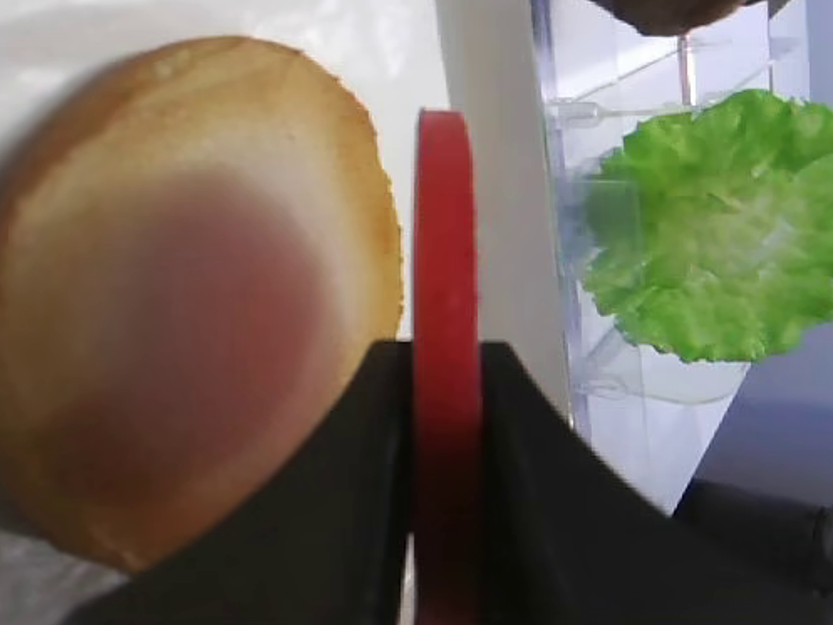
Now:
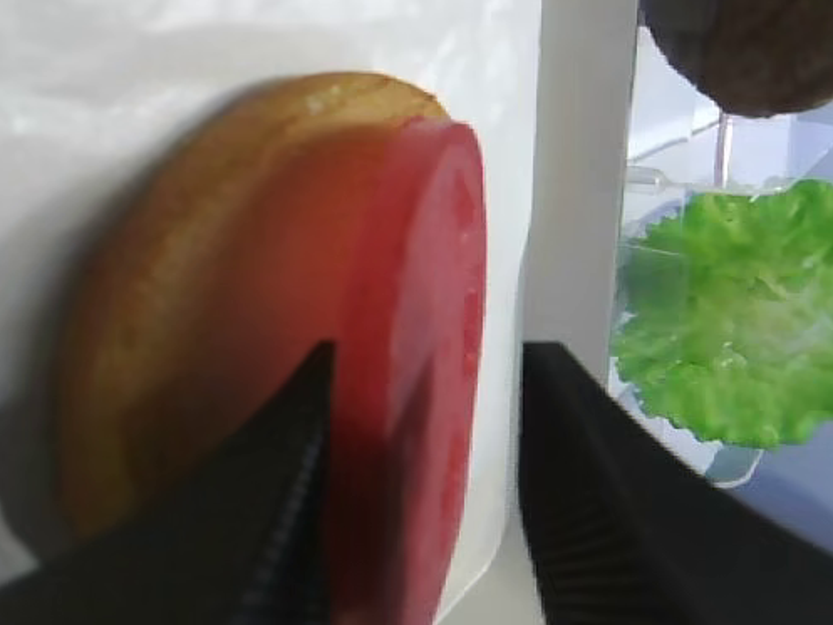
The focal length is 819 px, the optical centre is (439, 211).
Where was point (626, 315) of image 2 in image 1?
[594, 250]
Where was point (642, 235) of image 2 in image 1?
[597, 169]
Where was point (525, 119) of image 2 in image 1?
[433, 69]
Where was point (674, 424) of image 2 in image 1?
[659, 350]
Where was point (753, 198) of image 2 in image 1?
[693, 116]
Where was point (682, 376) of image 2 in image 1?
[660, 301]
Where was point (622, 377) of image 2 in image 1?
[601, 312]
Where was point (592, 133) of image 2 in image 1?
[502, 72]
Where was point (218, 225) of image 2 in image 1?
[69, 186]
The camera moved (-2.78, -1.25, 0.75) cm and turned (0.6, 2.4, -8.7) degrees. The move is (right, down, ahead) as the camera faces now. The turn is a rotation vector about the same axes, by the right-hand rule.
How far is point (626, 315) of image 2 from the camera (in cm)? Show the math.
In image 1: (594, 250)
Lens distortion: small
Without the rotation = (594, 250) rotated by (-0.6, -2.4, 8.7) degrees = (551, 279)
Parallax in x = 551 - 626 = -75 px
Pixels from centre = 551 - 439 = 112 px
Depth = (focal length * move right - pixels from centre * move ahead) / parallax = (819 * (-2.78) - 112 * 0.75) / (-75) = (-2276.82 - 84) / (-75) = -2360.82 / (-75) = 31.5 cm
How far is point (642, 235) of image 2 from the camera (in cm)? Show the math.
In image 1: (597, 169)
Lens distortion: small
Without the rotation = (597, 169) rotated by (-0.6, -2.4, 8.7) degrees = (566, 199)
Parallax in x = 566 - 642 = -76 px
Pixels from centre = 566 - 439 = 127 px
Depth = (focal length * move right - pixels from centre * move ahead) / parallax = (819 * (-2.78) - 127 * 0.75) / (-76) = (-2276.82 - 95.25) / (-76) = -2372.07 / (-76) = 31.2 cm
